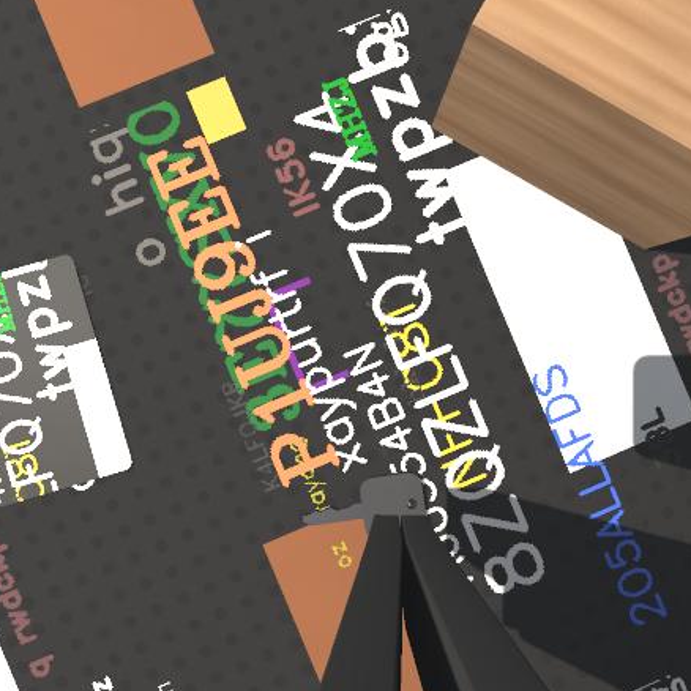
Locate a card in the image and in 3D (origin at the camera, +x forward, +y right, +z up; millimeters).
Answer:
[33, 380], at (188, -119, -13)

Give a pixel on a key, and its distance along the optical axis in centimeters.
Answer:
(376,500), 18.6 centimeters

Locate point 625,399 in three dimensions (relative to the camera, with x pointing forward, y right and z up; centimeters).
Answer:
(18.7, 11.1, -2.1)

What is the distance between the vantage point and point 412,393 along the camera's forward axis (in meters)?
0.188

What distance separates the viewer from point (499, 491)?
188 mm

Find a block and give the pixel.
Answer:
[634,68]

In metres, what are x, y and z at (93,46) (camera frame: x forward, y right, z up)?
(0.186, -0.098, 0.116)

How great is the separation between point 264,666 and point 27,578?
0.097 m

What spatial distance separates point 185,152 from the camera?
0.611 feet

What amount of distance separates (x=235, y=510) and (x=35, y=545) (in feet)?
0.254

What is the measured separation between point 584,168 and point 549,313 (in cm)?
5.6

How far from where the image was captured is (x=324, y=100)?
0.185 meters

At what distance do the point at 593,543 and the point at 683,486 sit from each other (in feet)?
0.138

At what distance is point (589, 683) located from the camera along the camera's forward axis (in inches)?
7.47

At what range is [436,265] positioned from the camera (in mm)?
186

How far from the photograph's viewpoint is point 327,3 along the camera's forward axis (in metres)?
0.184

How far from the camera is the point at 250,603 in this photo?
19.0cm
